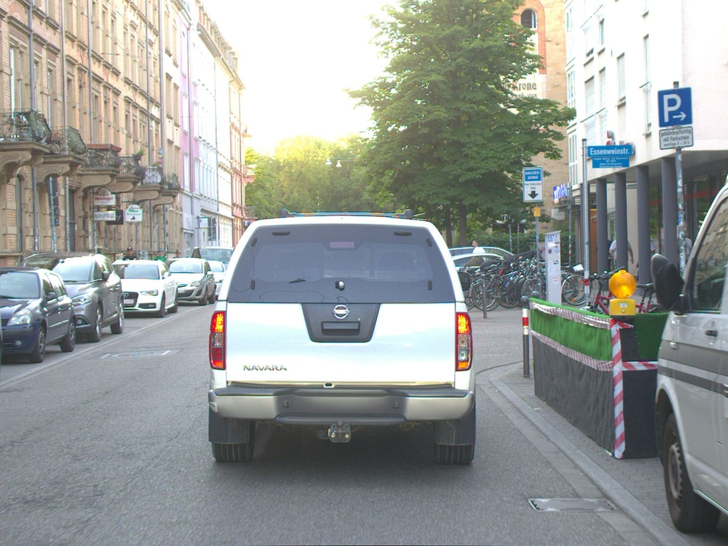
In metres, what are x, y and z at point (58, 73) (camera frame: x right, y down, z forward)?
(-9.41, -6.11, 47.95)

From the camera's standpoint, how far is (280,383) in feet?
32.7

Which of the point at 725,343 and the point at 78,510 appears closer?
the point at 725,343

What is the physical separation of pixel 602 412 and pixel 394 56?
44.5 m

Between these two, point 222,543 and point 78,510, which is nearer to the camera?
point 222,543

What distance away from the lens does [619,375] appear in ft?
38.6

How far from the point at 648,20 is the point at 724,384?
31.4 metres

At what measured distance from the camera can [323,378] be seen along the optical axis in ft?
32.5

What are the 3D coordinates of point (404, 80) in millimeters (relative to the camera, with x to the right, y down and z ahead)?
(1459, -6887, 56107)

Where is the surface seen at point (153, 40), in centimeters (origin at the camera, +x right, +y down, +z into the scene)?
(-956, -1051, 7080)

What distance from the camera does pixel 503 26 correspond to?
53.8 metres

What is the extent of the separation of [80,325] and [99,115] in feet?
104

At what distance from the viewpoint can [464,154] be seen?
53775 mm

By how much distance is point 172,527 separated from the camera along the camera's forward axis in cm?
862

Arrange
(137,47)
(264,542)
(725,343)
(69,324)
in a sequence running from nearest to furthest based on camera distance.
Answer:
(725,343) → (264,542) → (69,324) → (137,47)

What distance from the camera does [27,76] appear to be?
44154mm

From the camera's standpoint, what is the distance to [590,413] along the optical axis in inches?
522

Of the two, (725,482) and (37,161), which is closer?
(725,482)

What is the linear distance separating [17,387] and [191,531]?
36.8 ft

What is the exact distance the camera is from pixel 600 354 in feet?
41.1

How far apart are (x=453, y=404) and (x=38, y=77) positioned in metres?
37.2

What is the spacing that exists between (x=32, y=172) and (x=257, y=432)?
34640 millimetres

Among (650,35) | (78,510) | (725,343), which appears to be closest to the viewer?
(725,343)
